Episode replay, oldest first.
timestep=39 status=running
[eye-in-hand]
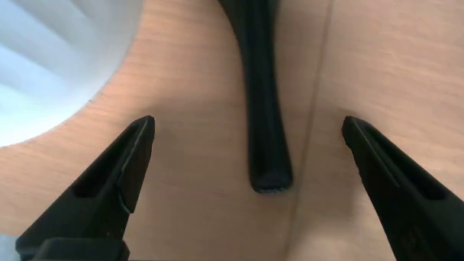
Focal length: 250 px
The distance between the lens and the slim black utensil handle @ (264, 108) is 0.137 metres.
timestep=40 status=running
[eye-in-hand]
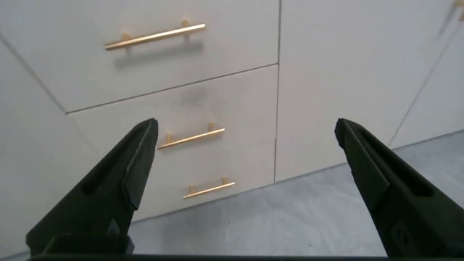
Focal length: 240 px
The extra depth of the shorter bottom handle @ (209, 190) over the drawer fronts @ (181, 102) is 0.226 metres.
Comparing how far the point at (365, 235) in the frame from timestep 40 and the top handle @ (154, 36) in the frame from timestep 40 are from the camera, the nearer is the top handle @ (154, 36) in the frame from timestep 40.
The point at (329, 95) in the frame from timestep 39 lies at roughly 0.148 metres from the camera.
